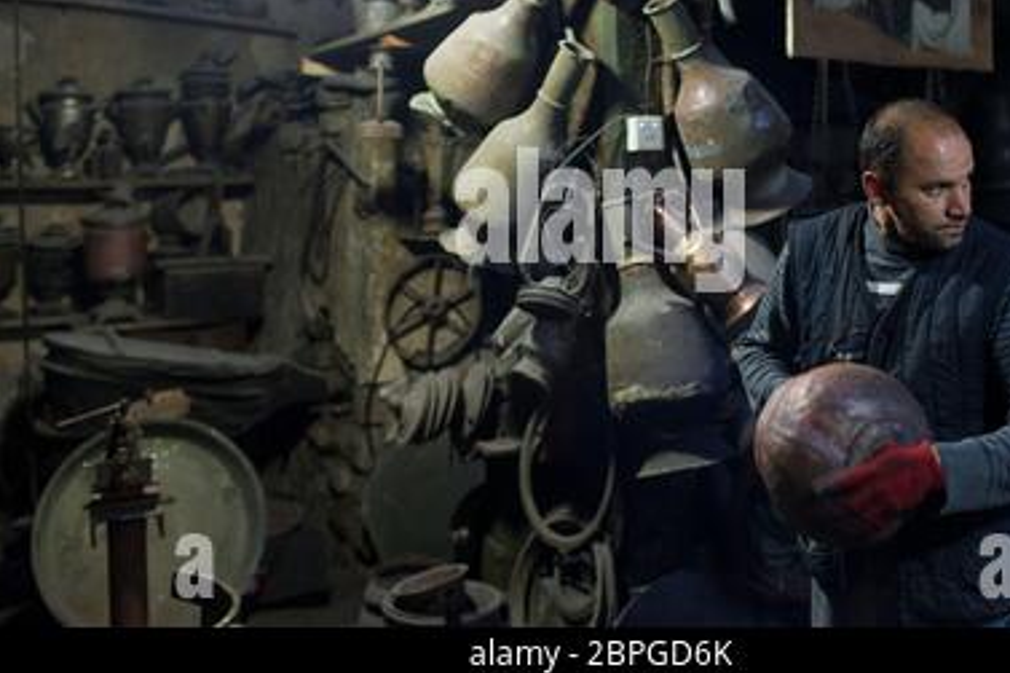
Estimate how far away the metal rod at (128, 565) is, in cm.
320.1
